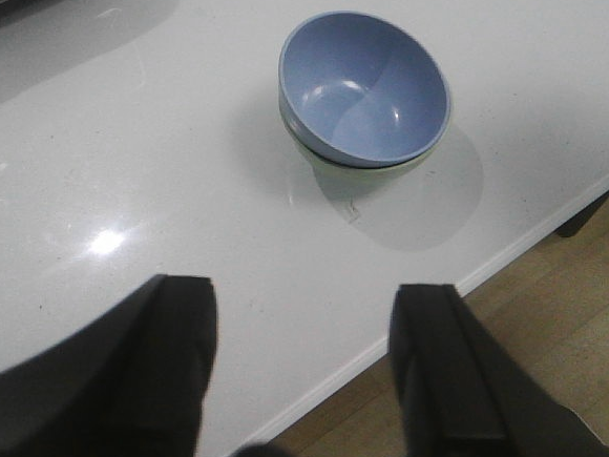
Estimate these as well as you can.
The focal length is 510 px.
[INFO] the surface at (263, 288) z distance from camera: 39 centimeters.
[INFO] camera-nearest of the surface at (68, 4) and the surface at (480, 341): The surface at (480, 341).
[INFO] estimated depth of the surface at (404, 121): 43 centimeters.
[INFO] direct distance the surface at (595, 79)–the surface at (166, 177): 40 centimeters.
